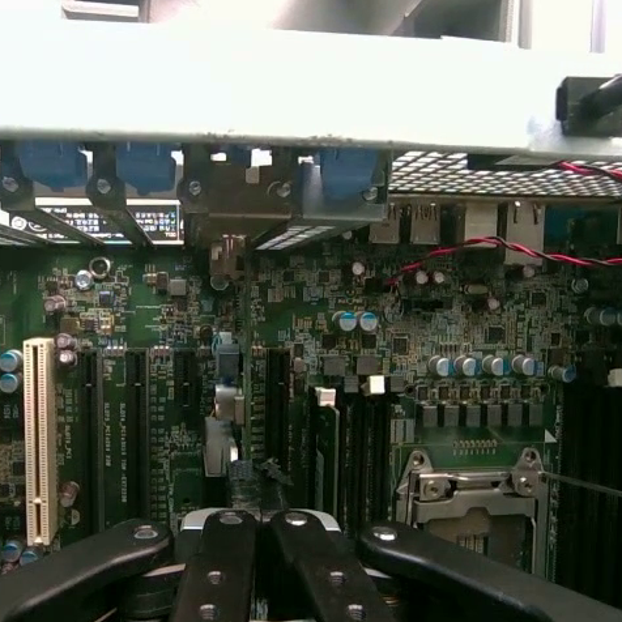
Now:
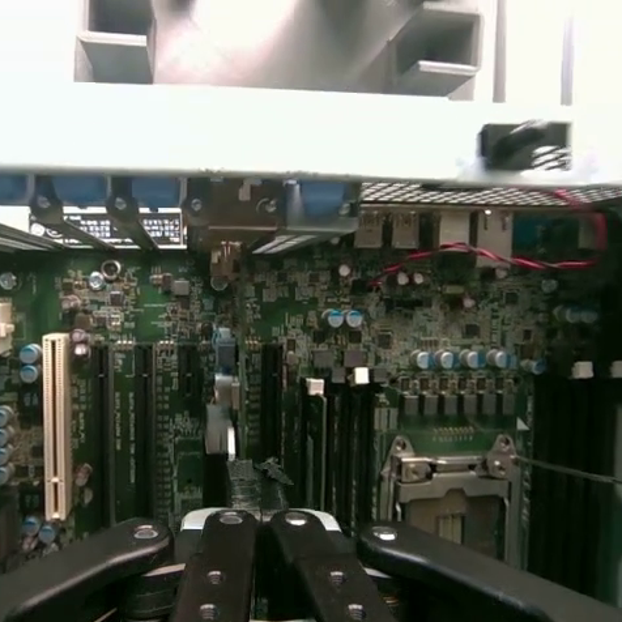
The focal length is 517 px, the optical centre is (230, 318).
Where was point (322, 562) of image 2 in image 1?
on the gripper
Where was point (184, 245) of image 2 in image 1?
[181, 240]
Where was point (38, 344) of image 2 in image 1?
[19, 350]
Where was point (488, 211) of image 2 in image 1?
[517, 202]
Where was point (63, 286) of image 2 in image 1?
[47, 286]
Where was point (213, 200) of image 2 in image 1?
[215, 183]
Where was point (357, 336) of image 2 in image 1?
[371, 341]
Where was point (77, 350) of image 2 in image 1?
[62, 357]
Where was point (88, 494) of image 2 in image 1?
[75, 515]
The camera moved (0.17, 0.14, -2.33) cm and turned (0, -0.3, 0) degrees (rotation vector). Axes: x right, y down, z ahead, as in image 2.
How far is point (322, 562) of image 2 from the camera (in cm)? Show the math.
Match in image 1: it moves with the camera, so can't triangulate
Estimated depth ≈ 8.9 cm
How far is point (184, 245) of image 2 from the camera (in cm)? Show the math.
Match in image 1: (181, 240)
Lens distortion: small
Corrected for the turn = (181, 240) rotated by (0, 0.3, 0) degrees = (184, 240)
Shift in y = 240 − 245 = -5 px, too small to triangulate
Estimated depth ≈ 24.7 cm
